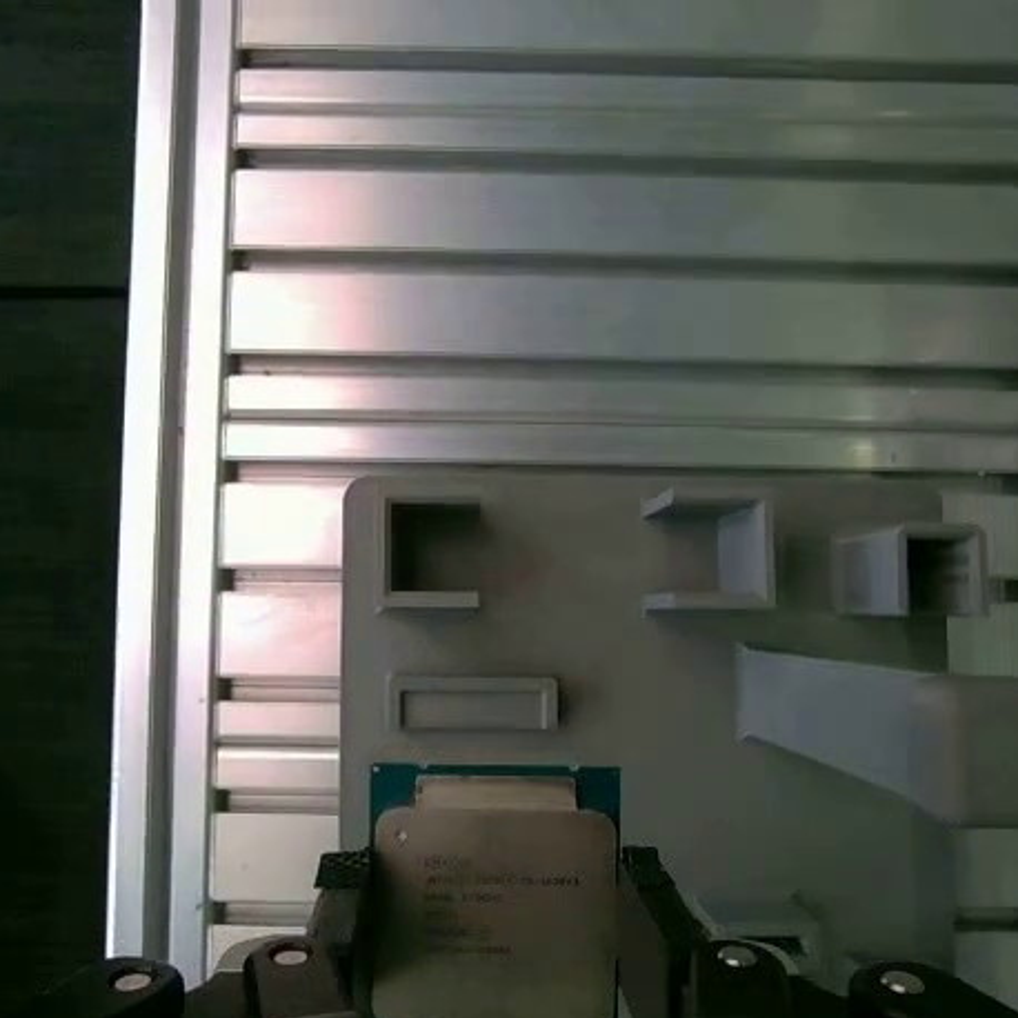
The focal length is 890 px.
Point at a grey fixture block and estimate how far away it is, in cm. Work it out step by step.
Pixel: (912, 567)
Edges: (832, 569), (985, 569)
Apparent size = 985 − 832 = 153 px
Physical size ≈ 4.8 cm
Depth = focal length × physical size ÷ apparent size = 890 × 4.8 ÷ 153 = 27.9 cm
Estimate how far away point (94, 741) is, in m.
1.136
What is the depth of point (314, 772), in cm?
31.8
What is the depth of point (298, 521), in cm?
32.4
